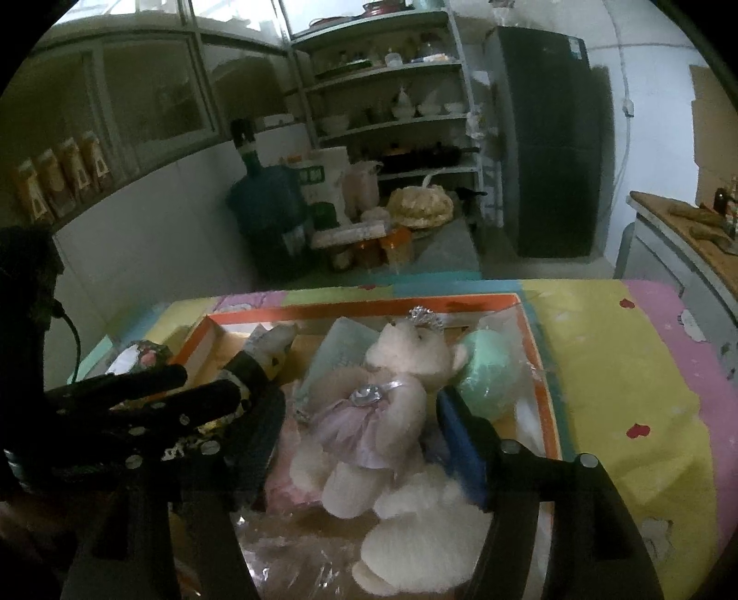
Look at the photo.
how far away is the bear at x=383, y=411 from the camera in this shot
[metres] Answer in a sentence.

Relative to the camera, the bear at x=383, y=411 sits at a depth of 0.116 metres.

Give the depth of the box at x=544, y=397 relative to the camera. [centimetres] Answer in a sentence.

The estimated depth of the box at x=544, y=397 from the camera is 12.9 centimetres.

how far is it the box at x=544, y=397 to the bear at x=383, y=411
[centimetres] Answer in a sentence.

The vector from the box at x=544, y=397 to the bear at x=383, y=411 has a length of 9.3 centimetres.

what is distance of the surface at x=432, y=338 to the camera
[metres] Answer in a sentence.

The surface at x=432, y=338 appears at a camera distance of 0.142 metres.

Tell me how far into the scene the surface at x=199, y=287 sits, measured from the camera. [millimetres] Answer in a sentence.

The surface at x=199, y=287 has a depth from the camera of 768 millimetres.

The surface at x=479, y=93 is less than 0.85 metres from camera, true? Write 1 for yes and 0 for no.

0

